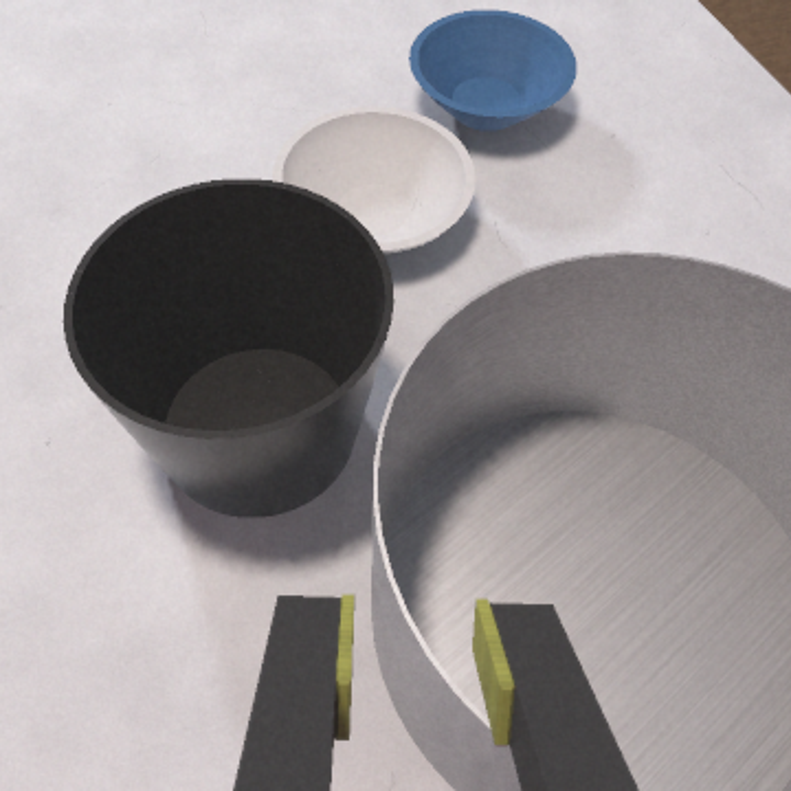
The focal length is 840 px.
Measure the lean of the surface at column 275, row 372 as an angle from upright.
Approx. 90°
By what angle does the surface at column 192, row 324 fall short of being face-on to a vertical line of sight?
Approx. 81°
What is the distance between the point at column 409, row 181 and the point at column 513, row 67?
Approx. 9.5 centimeters
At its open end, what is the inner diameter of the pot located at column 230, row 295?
Approx. 9.6 centimeters
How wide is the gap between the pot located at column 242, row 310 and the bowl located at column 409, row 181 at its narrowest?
Approx. 3.6 centimeters
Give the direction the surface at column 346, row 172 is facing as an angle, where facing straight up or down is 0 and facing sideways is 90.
Approx. 34°
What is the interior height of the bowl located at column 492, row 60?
Approx. 2.3 centimeters
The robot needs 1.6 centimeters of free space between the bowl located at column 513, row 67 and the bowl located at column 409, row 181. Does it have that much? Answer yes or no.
No
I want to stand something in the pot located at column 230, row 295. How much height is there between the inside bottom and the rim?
Approx. 8.1 centimeters
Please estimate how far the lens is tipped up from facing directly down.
Approx. 32°
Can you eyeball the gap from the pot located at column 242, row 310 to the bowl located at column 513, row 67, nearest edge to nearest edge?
Approx. 13.0 centimeters
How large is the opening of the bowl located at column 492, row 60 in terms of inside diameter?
Approx. 7.2 centimeters
